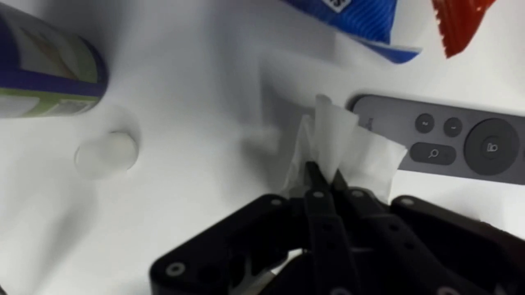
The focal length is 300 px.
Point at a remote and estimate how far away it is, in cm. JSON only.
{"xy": [434, 137], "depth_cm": 20.1}
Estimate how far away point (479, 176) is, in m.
0.207
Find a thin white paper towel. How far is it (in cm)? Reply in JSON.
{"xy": [365, 158], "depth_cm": 16.8}
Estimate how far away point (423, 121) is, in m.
0.198
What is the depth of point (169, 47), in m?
0.189
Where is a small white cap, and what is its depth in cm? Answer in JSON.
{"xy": [107, 154], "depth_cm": 16.4}
